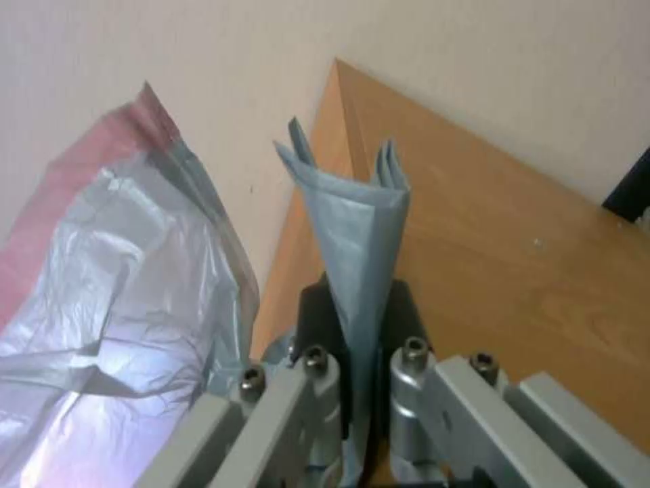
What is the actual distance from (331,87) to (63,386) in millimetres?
280

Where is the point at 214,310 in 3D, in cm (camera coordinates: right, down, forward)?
(-4.9, 2.1, 14.5)

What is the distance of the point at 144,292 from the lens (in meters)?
0.137

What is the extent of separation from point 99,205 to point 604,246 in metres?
0.404

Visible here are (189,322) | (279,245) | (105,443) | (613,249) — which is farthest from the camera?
(279,245)

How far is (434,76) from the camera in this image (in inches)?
14.40

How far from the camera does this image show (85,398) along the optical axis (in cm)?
11.3

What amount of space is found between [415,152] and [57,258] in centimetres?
23.5

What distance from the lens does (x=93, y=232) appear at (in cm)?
14.0

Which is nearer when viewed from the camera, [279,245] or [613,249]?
[613,249]

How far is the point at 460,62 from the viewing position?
0.362 m

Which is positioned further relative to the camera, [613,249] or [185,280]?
[613,249]

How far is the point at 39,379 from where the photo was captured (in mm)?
118

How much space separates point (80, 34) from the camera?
0.308 m

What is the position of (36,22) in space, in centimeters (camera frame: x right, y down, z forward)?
(-26.7, -15.4, 30.0)

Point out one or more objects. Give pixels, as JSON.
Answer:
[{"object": "garbage bag", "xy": [356, 236]}]

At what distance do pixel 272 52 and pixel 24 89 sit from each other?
24.8 centimetres

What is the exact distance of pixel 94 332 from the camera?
4.94 inches
